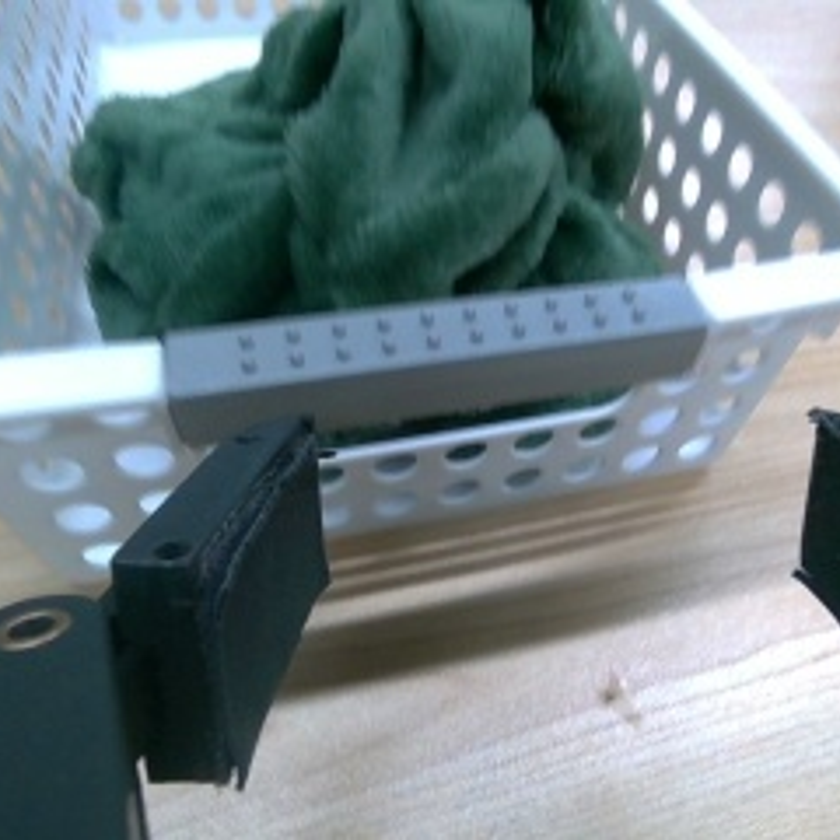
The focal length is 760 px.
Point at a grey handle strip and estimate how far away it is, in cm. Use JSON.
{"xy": [358, 369], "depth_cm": 10.7}
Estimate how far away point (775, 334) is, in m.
0.142
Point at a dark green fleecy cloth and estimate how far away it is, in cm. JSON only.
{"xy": [397, 166], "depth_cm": 13.9}
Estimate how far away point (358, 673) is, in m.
0.153
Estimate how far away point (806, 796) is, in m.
0.145
